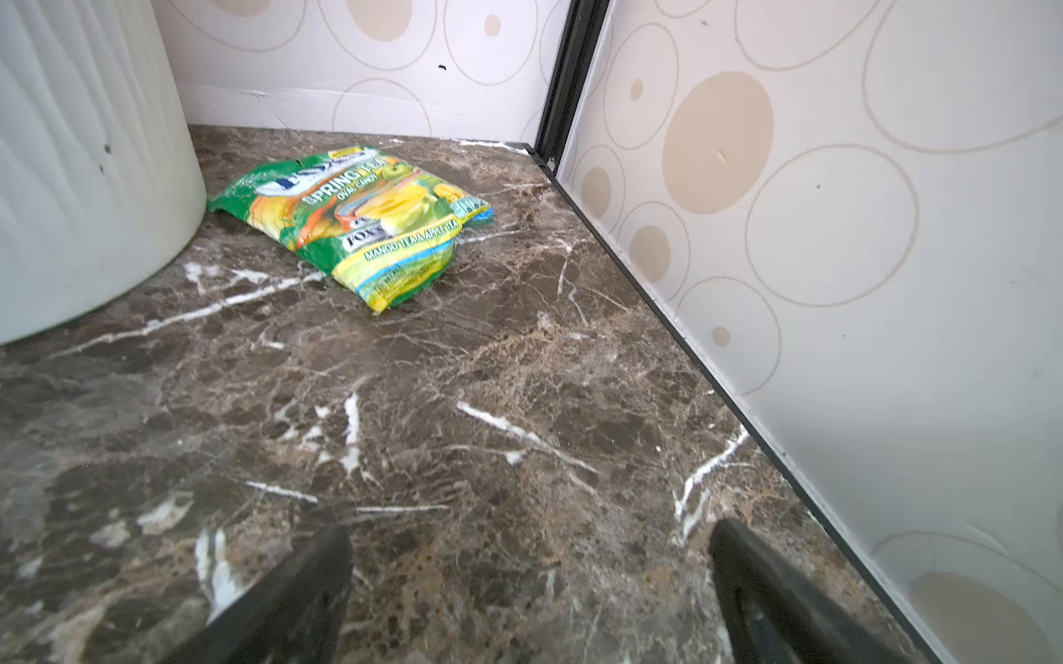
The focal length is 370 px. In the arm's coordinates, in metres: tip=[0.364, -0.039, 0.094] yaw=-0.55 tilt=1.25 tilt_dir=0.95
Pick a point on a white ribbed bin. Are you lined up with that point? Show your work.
White ribbed bin: at (101, 178)
Going straight down, the gripper lands at: (481, 608)
Error right in the image ≈ -0.193 m
Error up in the image ≈ 0.133 m
Image right, in the arm's axes = (cos(yaw), sin(yaw)) = (cos(-0.55), sin(-0.55)) = (0.853, -0.523)
Image up, in the arm's axes = (-sin(yaw), cos(yaw)) = (0.523, 0.853)
Move = error right × image right + error up × image up = -0.193 × (0.853, -0.523) + 0.133 × (0.523, 0.853) = (-0.095, 0.214) m
Target = tip + move = (0.364, -0.039) + (-0.095, 0.214) = (0.269, 0.175) m
Distance to move = √((-0.095)² + 0.214²) = 0.234 m
Lined up (within 0.02 m)? 0.234 ≥ 0.02, so no
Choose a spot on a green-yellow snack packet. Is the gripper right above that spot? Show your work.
Green-yellow snack packet: at (367, 215)
Going straight down, the gripper lands at: (481, 608)
Error right in the image ≈ -0.095 m
Error up in the image ≈ 0.186 m
Image right, in the arm's axes = (cos(yaw), sin(yaw)) = (cos(-0.55), sin(-0.55)) = (0.853, -0.523)
Image up, in the arm's axes = (-sin(yaw), cos(yaw)) = (0.523, 0.853)
Move = error right × image right + error up × image up = -0.095 × (0.853, -0.523) + 0.186 × (0.523, 0.853) = (0.016, 0.208) m
Target = tip + move = (0.364, -0.039) + (0.016, 0.208) = (0.380, 0.169) m
Distance to move = √(0.016² + 0.208²) = 0.209 m
Lined up (within 0.02 m)? 0.209 ≥ 0.02, so no
